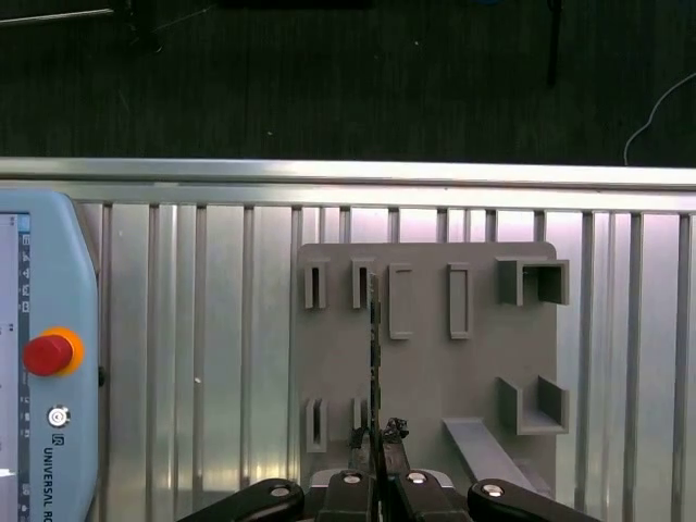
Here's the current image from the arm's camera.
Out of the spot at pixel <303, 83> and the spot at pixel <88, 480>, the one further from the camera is the spot at pixel <303, 83>.
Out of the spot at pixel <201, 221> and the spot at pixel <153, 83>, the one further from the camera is the spot at pixel <153, 83>.
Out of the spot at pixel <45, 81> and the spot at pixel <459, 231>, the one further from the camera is the spot at pixel <45, 81>.
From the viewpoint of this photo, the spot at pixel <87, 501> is 330 millimetres away.
